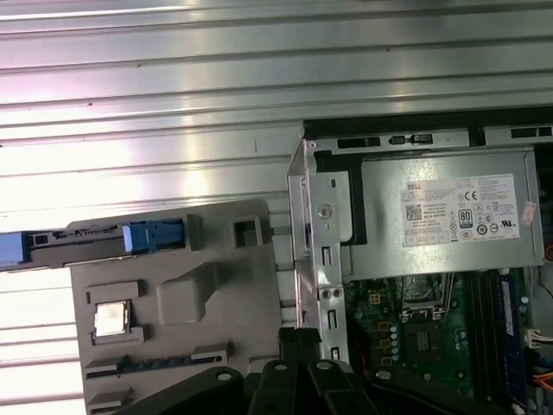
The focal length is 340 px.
How far into the scene is the spot at x=481, y=297, counting from the camera? In mm, please.
=> 357 millimeters.
How far into the scene is the spot at x=134, y=63, counting from the camera? In mm, please.
=> 385 millimeters.
How far into the scene is the spot at x=181, y=373, counting from the camera? In mm, please.
=> 358 millimeters.
How far into the scene is the spot at x=412, y=200, counting from the camera? In mm, please.
=> 223 millimeters.
